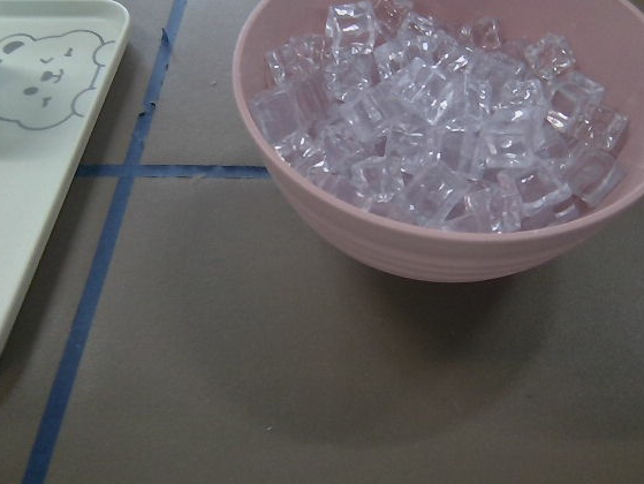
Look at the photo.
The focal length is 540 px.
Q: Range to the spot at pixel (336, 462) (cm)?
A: 23.6cm, roughly.
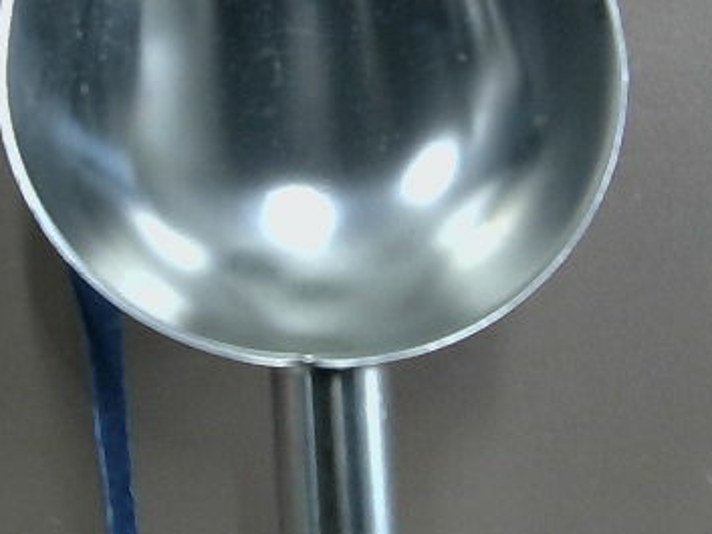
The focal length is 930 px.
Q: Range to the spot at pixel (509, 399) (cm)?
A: 19.9cm, roughly.
